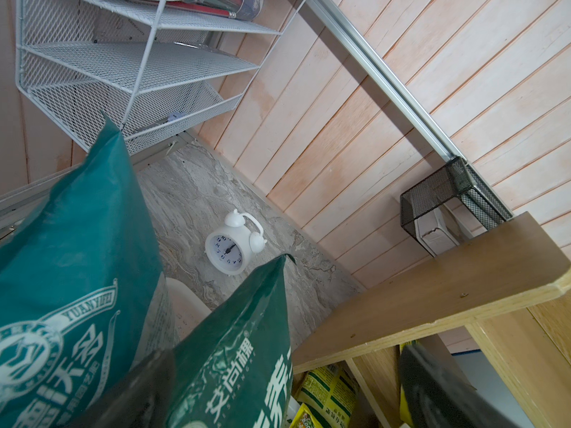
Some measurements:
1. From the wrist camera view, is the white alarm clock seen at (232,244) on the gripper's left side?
Yes
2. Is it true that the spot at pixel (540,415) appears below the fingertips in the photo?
Yes
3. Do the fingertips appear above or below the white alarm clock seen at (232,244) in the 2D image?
Below
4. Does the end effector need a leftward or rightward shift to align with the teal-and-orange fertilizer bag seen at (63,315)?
Left
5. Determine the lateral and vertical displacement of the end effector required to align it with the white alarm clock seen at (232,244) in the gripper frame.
Left 10 centimeters, down 14 centimeters
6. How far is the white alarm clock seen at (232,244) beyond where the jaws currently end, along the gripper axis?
Roughly 29 centimeters
